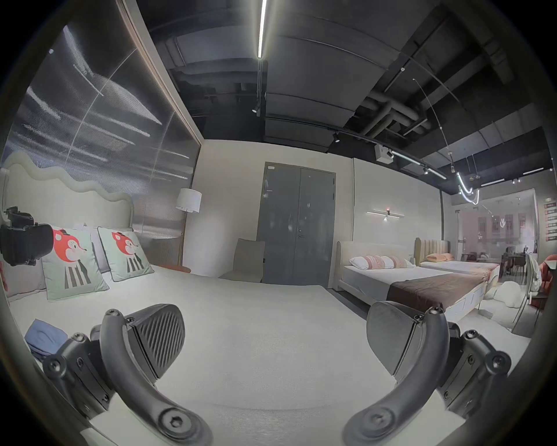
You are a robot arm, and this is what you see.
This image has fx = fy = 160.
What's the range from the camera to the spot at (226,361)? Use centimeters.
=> Somewhere near 37 centimeters.
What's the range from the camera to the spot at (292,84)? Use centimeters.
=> Somewhere near 160 centimeters.
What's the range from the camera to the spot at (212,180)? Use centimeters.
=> Somewhere near 293 centimeters.
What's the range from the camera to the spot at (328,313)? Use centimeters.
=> Somewhere near 82 centimeters.
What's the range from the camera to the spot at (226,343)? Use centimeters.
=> Somewhere near 47 centimeters.
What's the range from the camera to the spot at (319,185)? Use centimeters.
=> Somewhere near 315 centimeters.
